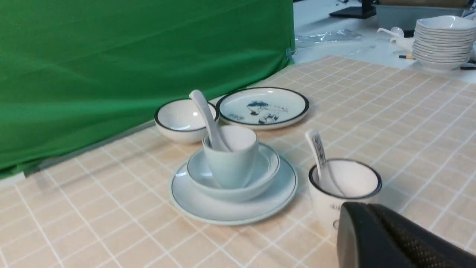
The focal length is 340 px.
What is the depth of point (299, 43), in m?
1.132
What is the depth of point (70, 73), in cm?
57.0
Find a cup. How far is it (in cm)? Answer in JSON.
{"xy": [230, 164], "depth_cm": 42.2}
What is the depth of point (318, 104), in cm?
71.7
